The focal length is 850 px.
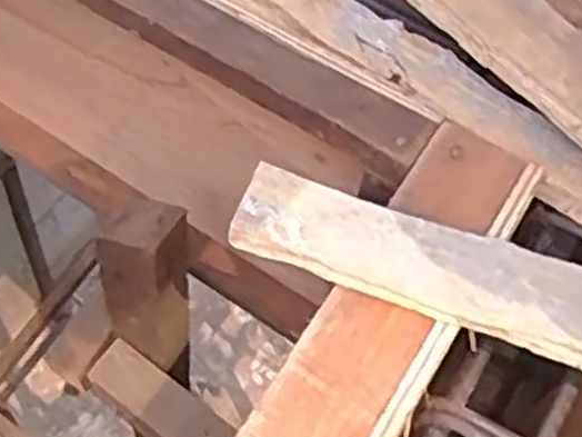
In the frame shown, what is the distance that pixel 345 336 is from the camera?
492 millimetres

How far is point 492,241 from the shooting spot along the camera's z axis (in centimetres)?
50.7

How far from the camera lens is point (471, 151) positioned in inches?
21.77

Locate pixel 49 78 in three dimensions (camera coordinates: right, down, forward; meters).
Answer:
(-0.251, -0.145, 0.851)

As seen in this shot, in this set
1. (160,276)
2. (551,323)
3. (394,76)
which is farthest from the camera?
(160,276)

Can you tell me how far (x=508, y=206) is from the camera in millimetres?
533

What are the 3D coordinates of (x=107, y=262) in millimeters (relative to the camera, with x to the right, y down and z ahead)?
(-161, 38, 732)

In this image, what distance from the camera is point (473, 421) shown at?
0.516 metres

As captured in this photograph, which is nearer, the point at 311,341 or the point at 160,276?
the point at 311,341

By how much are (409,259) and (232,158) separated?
296 millimetres

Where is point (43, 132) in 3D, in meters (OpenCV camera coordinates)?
(-0.278, -0.096, 0.927)

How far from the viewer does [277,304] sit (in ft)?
2.925

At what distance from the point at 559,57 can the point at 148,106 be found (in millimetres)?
369

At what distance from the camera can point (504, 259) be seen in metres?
0.501

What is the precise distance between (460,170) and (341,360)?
5.78 inches

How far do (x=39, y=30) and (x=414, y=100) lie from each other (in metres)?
0.396

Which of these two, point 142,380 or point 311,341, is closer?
point 311,341

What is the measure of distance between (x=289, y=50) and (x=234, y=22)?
0.149ft

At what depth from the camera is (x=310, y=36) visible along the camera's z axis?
1.969 feet

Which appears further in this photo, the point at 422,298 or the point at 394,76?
the point at 394,76

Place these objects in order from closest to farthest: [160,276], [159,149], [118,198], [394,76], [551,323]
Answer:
[551,323] < [394,76] < [160,276] < [159,149] < [118,198]

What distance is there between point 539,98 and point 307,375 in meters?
0.245

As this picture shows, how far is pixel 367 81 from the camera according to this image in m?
0.581
